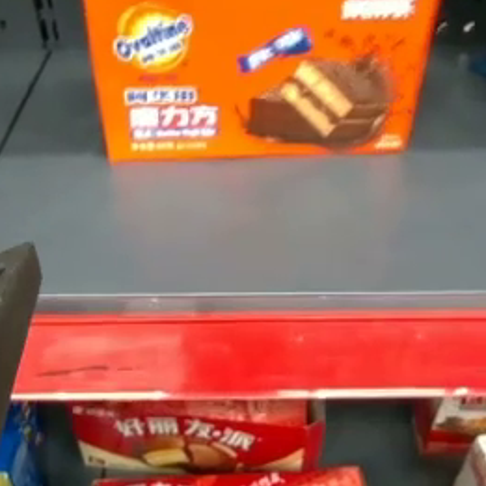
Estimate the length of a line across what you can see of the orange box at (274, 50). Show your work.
Real span ≈ 17.6 cm
Edge pixels: (92, 57), (429, 45)
Span in the image = √((429 − 92)² + (57 − 45)²) = 337 px
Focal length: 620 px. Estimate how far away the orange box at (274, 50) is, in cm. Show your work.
Distance = focal length × real span ÷ span in the image = 620 × 17.6 ÷ 337 = 32.4 cm
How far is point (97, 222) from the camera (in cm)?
31.4
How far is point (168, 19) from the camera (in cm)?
30.4
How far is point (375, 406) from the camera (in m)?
0.682
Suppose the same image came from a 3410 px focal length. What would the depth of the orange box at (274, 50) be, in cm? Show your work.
Distance = focal length × real span ÷ span in the image = 3410 × 17.6 ÷ 337 = 178.1 cm
